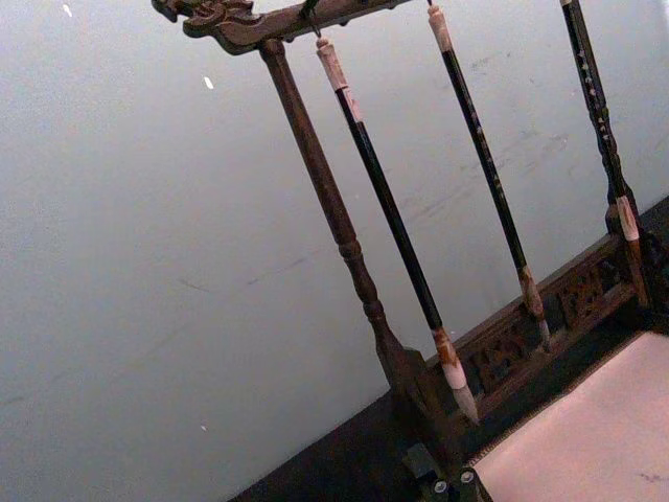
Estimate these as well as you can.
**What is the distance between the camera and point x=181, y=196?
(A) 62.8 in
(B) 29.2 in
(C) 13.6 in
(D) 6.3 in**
C

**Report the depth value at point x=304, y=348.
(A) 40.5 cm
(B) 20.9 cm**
A

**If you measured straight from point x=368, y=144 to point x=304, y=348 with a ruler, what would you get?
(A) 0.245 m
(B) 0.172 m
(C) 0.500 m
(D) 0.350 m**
A

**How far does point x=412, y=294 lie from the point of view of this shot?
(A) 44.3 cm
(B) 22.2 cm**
A

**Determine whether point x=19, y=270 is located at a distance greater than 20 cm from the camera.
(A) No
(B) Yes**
B

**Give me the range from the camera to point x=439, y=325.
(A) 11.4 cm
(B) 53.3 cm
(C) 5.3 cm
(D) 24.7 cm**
D

